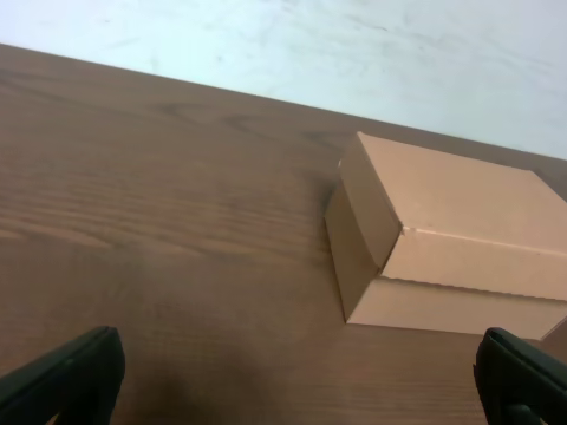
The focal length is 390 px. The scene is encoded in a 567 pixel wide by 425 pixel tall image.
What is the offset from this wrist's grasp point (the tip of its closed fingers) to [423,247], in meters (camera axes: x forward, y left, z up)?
(0.149, -0.088, 0.011)

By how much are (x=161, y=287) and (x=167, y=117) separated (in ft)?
0.864

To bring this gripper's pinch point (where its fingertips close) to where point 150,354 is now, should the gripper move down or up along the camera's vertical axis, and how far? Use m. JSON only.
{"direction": "down", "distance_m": 0.056}

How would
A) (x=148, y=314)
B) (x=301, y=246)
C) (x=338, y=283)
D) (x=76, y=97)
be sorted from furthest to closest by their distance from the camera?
(x=76, y=97) > (x=301, y=246) > (x=338, y=283) > (x=148, y=314)

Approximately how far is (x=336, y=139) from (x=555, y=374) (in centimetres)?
50.3

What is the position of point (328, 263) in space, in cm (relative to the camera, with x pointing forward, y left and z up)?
(34.9, -4.2, -4.7)

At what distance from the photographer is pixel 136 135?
0.433 meters

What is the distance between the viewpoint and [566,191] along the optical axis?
0.621 metres

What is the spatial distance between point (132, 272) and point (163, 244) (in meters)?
0.036

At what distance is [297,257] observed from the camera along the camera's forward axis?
1.132ft

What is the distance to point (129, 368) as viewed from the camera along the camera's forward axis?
0.772 ft

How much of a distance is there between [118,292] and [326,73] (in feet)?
1.527

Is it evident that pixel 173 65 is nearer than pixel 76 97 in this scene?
No

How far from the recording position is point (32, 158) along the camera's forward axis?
14.19 inches

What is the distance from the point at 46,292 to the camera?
0.261m

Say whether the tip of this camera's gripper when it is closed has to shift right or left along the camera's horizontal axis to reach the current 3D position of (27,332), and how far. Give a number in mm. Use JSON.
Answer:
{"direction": "left", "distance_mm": 159}

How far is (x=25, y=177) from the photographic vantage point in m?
0.339

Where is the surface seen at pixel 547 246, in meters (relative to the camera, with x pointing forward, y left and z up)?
(0.263, -0.187, -0.024)

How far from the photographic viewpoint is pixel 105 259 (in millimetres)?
294

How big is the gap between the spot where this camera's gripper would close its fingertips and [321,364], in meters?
0.190

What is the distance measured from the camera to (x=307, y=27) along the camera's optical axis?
55.7 cm

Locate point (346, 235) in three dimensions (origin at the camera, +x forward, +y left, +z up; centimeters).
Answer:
(33.2, -5.5, -2.0)

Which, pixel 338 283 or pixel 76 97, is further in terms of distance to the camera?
pixel 76 97

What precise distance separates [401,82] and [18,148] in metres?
0.533

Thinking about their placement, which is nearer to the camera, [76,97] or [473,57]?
[76,97]

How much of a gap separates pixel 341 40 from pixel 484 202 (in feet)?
1.258

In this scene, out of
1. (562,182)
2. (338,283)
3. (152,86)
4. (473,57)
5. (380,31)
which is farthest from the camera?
(562,182)
